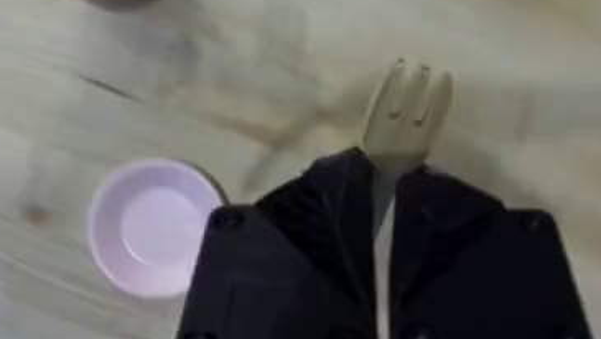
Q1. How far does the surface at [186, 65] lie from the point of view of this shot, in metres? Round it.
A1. 0.37 metres, roughly.

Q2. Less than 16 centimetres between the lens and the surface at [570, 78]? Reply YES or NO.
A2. NO.

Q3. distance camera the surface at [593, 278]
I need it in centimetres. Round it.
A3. Looks like 36 centimetres.

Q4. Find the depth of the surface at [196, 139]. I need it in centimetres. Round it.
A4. Somewhere near 37 centimetres.

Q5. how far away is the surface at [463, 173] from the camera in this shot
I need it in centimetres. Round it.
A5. Depth: 36 centimetres.

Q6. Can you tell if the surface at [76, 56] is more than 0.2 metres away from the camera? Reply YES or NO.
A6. YES.

